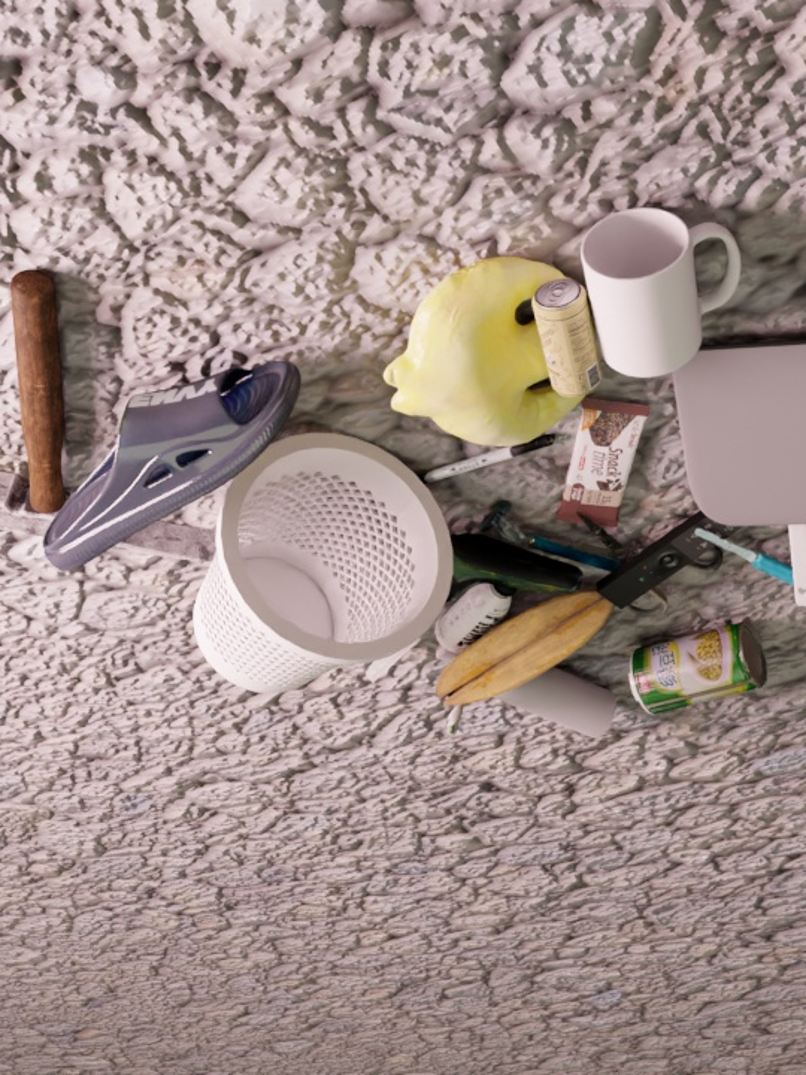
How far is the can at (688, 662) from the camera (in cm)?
133.1
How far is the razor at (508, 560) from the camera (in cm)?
122.1
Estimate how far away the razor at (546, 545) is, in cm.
122.6
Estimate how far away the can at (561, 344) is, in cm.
97.3
